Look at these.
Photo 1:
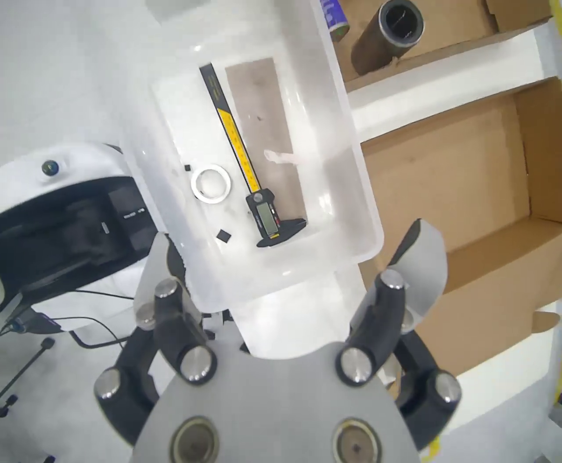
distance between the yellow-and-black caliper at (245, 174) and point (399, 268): 21.8 cm
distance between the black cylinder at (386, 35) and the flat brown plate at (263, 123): 15.3 cm
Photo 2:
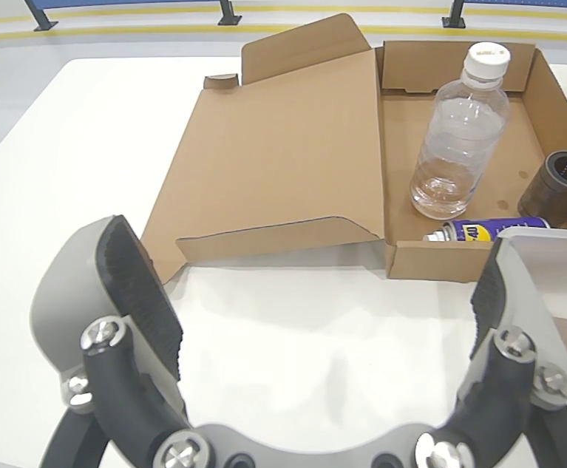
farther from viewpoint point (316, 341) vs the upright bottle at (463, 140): point (316, 341)
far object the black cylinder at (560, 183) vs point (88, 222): point (88, 222)
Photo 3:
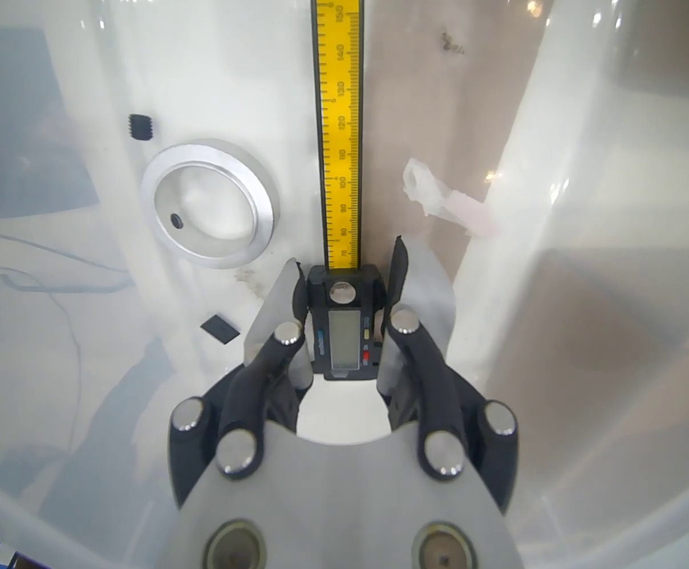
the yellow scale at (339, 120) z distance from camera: 8.1 cm
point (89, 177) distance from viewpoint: 9.4 cm
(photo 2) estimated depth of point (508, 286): 9.4 cm
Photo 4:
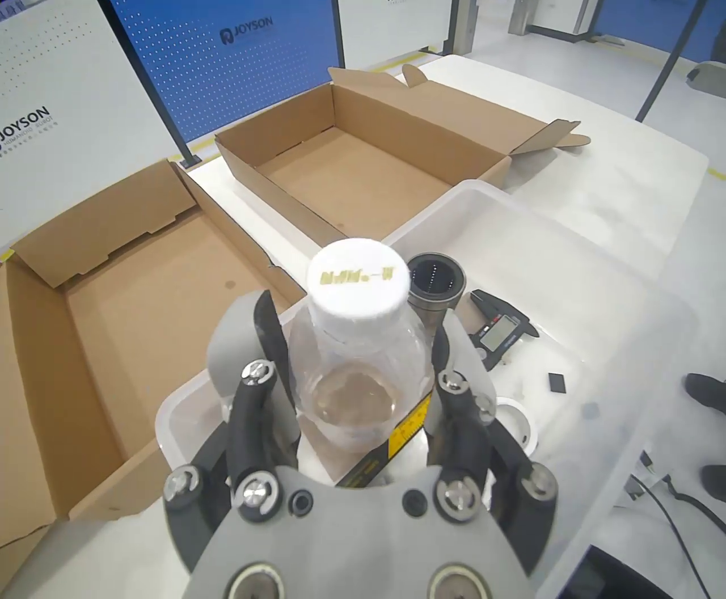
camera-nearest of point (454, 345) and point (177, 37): point (454, 345)
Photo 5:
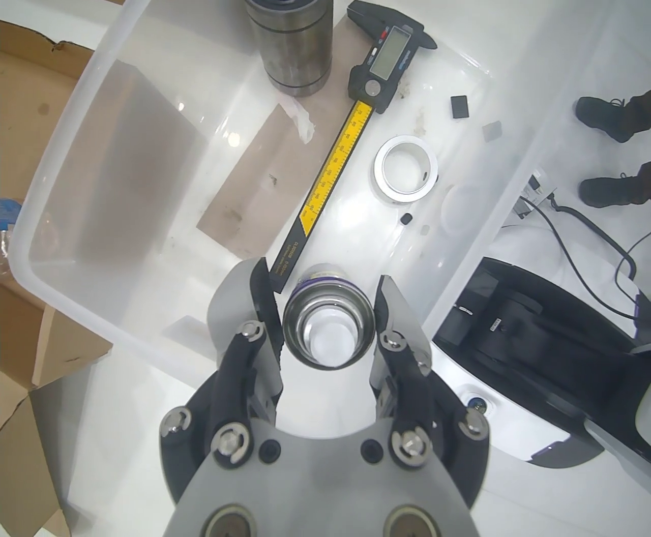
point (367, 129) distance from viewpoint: 18.9 cm
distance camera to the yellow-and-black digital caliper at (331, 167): 18.5 cm
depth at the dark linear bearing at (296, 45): 13.6 cm
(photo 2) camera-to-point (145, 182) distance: 46.8 cm
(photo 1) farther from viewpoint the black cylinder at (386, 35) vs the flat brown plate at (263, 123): the flat brown plate
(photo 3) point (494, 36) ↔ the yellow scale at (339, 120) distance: 5.4 cm
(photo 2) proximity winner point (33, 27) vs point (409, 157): point (409, 157)
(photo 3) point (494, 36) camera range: 7.4 cm
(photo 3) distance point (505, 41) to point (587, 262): 8.9 cm
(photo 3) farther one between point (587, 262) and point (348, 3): point (587, 262)
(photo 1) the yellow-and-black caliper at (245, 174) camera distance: 26.6 cm
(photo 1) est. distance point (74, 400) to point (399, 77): 199.3 cm
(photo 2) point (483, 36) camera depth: 193.0 cm
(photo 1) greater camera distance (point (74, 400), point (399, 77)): point (74, 400)
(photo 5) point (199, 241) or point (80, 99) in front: point (80, 99)
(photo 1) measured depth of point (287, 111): 26.3 cm
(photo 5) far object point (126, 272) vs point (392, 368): point (126, 272)
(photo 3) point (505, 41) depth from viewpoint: 7.5 cm
